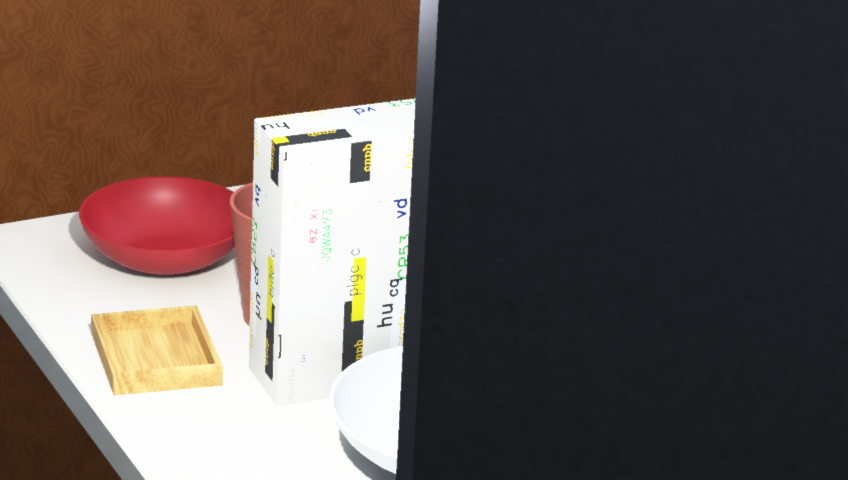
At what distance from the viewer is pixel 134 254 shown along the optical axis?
2.283m

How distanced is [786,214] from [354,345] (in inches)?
22.79

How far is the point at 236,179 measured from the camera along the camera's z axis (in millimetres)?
2769

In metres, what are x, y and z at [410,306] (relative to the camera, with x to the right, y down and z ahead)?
(-0.007, 0.036, 1.567)

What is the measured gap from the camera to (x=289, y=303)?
6.934 ft

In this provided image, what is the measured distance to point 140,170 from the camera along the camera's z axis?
271.8 centimetres

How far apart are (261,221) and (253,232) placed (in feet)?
0.075

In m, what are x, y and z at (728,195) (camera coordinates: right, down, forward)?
(0.168, -0.025, 1.616)

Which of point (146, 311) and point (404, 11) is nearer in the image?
point (146, 311)

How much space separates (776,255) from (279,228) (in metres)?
0.532

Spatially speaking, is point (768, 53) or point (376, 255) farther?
point (376, 255)

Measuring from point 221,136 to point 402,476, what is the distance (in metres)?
1.164

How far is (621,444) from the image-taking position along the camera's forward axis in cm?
165.9

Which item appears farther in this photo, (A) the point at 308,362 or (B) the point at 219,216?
(B) the point at 219,216

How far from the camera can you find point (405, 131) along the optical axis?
6.882 feet

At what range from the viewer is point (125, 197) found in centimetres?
238.8

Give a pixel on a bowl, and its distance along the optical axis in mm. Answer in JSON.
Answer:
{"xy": [160, 223], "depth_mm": 2391}

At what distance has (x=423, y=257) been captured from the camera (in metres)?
1.542
